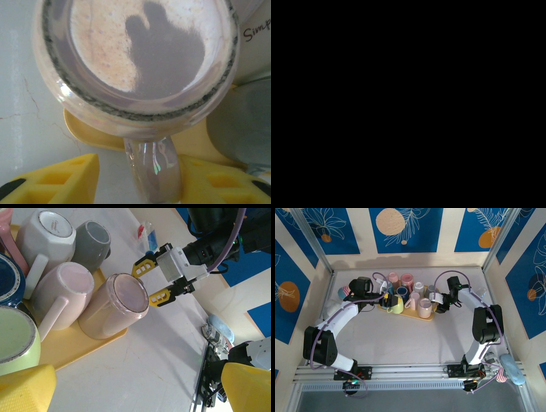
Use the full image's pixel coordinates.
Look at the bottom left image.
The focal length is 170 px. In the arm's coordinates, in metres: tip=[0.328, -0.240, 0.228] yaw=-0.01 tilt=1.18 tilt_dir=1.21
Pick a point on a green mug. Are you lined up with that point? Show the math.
Green mug: pixel (17, 344)
Where the gripper would land if it went straight down: (43, 403)
Gap right in the picture ≈ -0.058 m
Gap up in the picture ≈ 0.033 m
Picture right, in the arm's axes = (cos(yaw), sin(yaw)) = (cos(-0.01), sin(-0.01)) = (1.000, -0.010)
Picture up, in the arm's axes = (-sin(yaw), cos(yaw)) = (0.010, 1.000)
Move = gap right × picture right + gap up × picture up = -0.058 × (1.000, -0.010) + 0.033 × (0.010, 1.000) = (-0.058, 0.034) m
New position = tip + move = (0.328, -0.240) + (-0.058, 0.034) = (0.270, -0.206) m
Length of the move = √((-0.058)² + 0.034²) = 0.067 m
Lined up (within 0.02 m)? 0.067 ≥ 0.02, so no
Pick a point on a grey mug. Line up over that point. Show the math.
Grey mug: pixel (91, 242)
Where the gripper would land if it went straight down: (43, 403)
Gap right in the picture ≈ -0.015 m, ignoring height (the point only appears right of the landing spot because of the viewpoint)
Gap up in the picture ≈ 0.234 m
Picture right, in the arm's axes = (cos(yaw), sin(yaw)) = (cos(-0.01), sin(-0.01)) = (1.000, -0.010)
Picture up, in the arm's axes = (-sin(yaw), cos(yaw)) = (0.010, 1.000)
Move = gap right × picture right + gap up × picture up = -0.015 × (1.000, -0.010) + 0.234 × (0.010, 1.000) = (-0.013, 0.234) m
New position = tip + move = (0.328, -0.240) + (-0.013, 0.234) = (0.315, -0.006) m
Length of the move = √((-0.013)² + 0.234²) = 0.234 m
Lined up before moving (within 0.02 m)? 0.234 ≥ 0.02, so no
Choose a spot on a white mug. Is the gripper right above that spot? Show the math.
White mug: pixel (46, 229)
Where the gripper would land if it went straight down: (43, 403)
Gap right in the picture ≈ -0.079 m
Gap up in the picture ≈ 0.188 m
Picture right, in the arm's axes = (cos(yaw), sin(yaw)) = (cos(-0.01), sin(-0.01)) = (1.000, -0.010)
Picture up, in the arm's axes = (-sin(yaw), cos(yaw)) = (0.010, 1.000)
Move = gap right × picture right + gap up × picture up = -0.079 × (1.000, -0.010) + 0.188 × (0.010, 1.000) = (-0.077, 0.189) m
New position = tip + move = (0.328, -0.240) + (-0.077, 0.189) = (0.251, -0.051) m
Length of the move = √((-0.077)² + 0.189²) = 0.204 m
Lined up (within 0.02 m)? 0.204 ≥ 0.02, so no
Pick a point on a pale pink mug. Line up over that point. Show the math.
Pale pink mug: pixel (67, 291)
Where the gripper would land if it went straight down: (43, 403)
Gap right in the picture ≈ -0.029 m, ignoring height (the point only appears right of the landing spot because of the viewpoint)
Gap up in the picture ≈ 0.116 m
Picture right, in the arm's axes = (cos(yaw), sin(yaw)) = (cos(-0.01), sin(-0.01)) = (1.000, -0.010)
Picture up, in the arm's axes = (-sin(yaw), cos(yaw)) = (0.010, 1.000)
Move = gap right × picture right + gap up × picture up = -0.029 × (1.000, -0.010) + 0.116 × (0.010, 1.000) = (-0.028, 0.116) m
New position = tip + move = (0.328, -0.240) + (-0.028, 0.116) = (0.300, -0.124) m
Length of the move = √((-0.028)² + 0.116²) = 0.119 m
Lined up before moving (within 0.02 m)? 0.119 ≥ 0.02, so no
